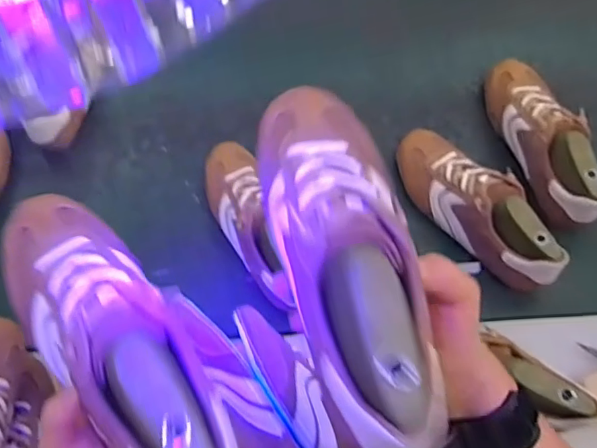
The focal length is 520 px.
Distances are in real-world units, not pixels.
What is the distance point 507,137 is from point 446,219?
172 millimetres

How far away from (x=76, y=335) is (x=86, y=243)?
8.2 cm

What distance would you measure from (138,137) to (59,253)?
1.590 feet

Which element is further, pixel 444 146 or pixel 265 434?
pixel 444 146

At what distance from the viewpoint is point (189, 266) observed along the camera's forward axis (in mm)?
719

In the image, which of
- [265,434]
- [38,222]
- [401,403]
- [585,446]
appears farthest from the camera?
[585,446]

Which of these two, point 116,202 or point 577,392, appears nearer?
point 577,392

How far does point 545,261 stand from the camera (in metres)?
0.670

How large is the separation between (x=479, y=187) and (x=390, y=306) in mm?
478

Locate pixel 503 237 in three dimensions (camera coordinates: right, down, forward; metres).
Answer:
(0.248, 0.018, 0.690)

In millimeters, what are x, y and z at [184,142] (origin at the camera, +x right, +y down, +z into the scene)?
(-181, -126, 805)

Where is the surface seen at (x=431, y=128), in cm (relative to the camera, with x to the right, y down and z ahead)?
(19.5, -14.4, 83.2)

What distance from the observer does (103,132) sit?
798 millimetres

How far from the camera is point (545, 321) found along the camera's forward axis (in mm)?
681

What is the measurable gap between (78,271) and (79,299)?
0.029m

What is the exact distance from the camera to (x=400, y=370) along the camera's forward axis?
263 millimetres

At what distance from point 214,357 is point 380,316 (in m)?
0.300

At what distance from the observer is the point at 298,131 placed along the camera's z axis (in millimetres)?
375

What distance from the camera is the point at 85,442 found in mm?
318

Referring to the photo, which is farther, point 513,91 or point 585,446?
point 513,91

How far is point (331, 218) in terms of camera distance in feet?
1.014

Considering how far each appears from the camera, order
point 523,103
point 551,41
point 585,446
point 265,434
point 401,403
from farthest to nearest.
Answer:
point 551,41 > point 523,103 > point 585,446 > point 265,434 > point 401,403

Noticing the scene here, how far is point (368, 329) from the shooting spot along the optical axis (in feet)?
0.893
